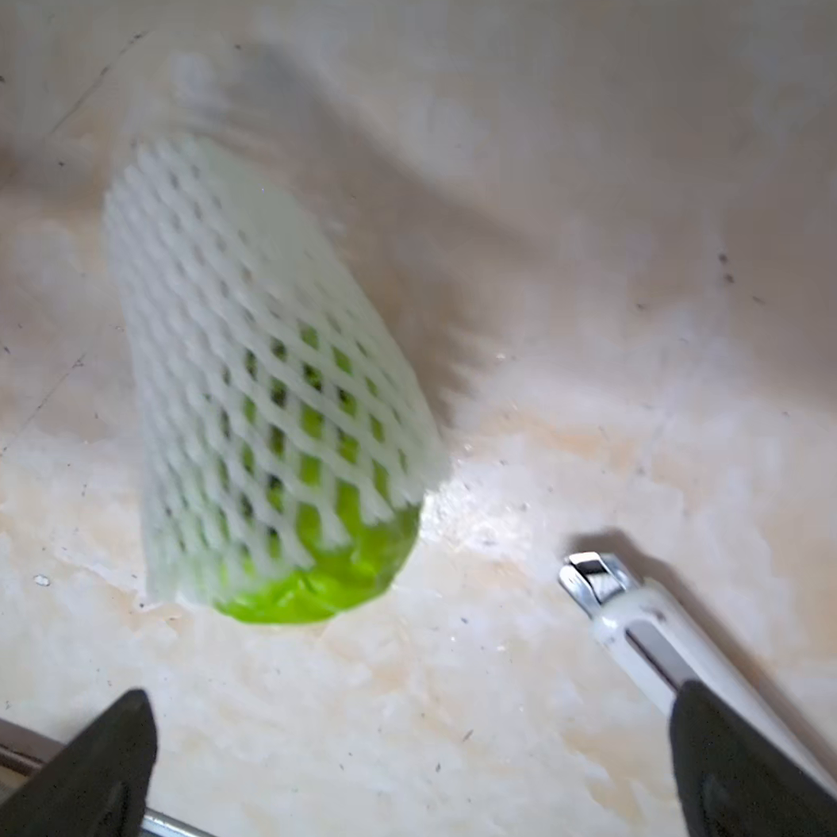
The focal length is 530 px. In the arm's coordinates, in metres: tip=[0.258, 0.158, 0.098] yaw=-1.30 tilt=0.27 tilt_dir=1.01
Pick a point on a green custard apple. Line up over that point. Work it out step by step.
Green custard apple: at (328, 590)
Spot straight below the gripper: (456, 506)
Error right in the image: about -0.024 m
Error up in the image: about 0.007 m (as if seen from straight overhead; perspective puts the point's pixel below the landing spot)
Image right, in the arm's axes = (cos(yaw), sin(yaw)) = (cos(-1.30), sin(-1.30)) = (0.267, -0.964)
Image up, in the arm's axes = (-sin(yaw), cos(yaw)) = (0.964, 0.267)
Move = error right * image right + error up * image up = -0.024 * (0.267, -0.964) + 0.007 * (0.964, 0.267) = (0.000, 0.025) m
New position = tip + move = (0.258, 0.158) + (0.000, 0.025) = (0.258, 0.183) m
Length of the move = sqrt(0.000^2 + 0.025^2) = 0.025 m
Lined up before the move (within 0.02 m)? 0.025 >= 0.02, so no
